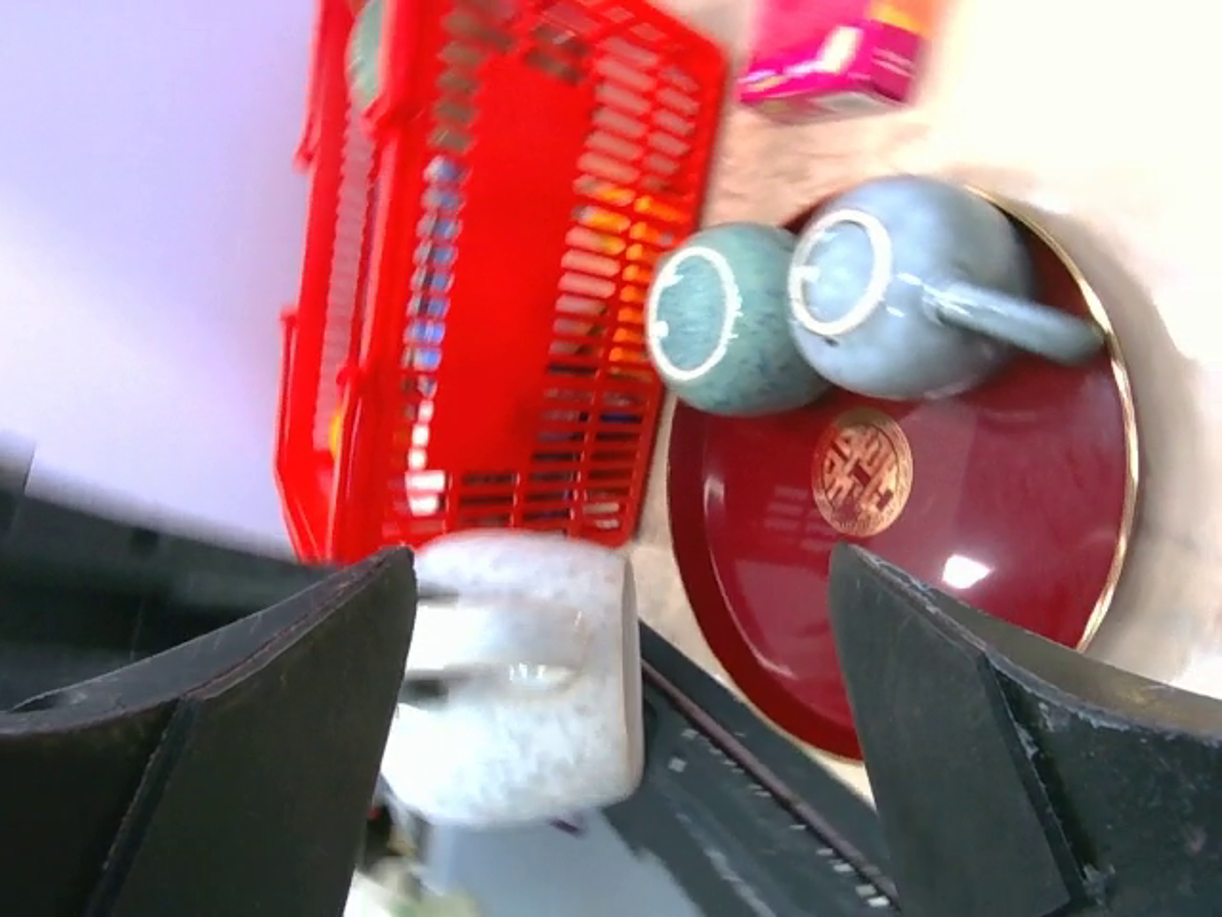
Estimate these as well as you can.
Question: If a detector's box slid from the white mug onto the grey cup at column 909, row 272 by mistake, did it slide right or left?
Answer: right

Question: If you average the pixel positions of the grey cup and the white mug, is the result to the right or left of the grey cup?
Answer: left

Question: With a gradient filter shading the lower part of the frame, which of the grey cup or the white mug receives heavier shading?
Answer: the white mug

